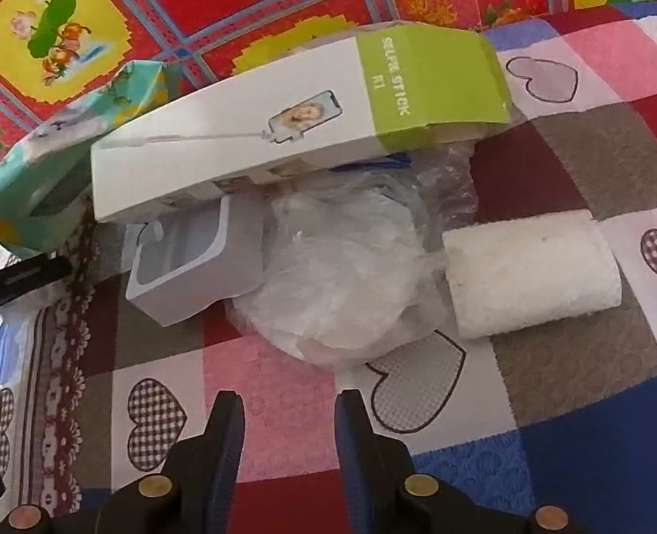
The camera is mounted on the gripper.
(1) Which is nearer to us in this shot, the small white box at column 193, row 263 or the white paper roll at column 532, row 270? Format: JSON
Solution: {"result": "white paper roll"}
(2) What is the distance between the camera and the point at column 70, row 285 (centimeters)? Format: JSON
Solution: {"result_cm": 32.3}
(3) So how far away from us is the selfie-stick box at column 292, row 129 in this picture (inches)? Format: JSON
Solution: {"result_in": 7.4}
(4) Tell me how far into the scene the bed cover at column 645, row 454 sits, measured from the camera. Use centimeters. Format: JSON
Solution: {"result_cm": 13.1}
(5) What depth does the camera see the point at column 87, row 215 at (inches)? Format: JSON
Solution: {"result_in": 14.3}
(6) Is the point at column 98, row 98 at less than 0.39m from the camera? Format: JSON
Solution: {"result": true}
